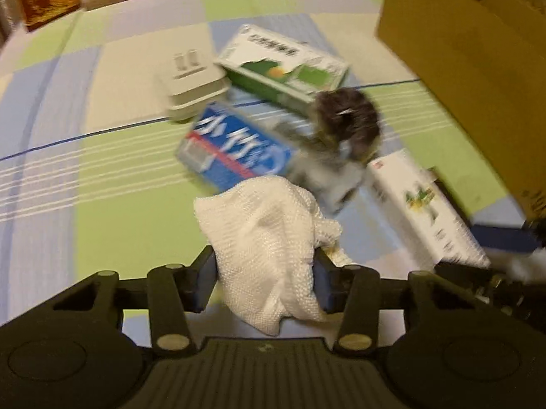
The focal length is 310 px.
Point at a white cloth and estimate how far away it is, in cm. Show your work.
Location: (264, 228)
Edges: (253, 178), (301, 319)
Size in the image = √((301 - 253)² + (319 - 178)²) = 149 px
Actual size ≈ 7.1 cm
Depth = focal length · actual size / size in the image = 310 · 7.1 / 149 = 14.8 cm
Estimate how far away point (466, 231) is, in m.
0.185
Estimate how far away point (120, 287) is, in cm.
8.9
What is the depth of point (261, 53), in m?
0.271
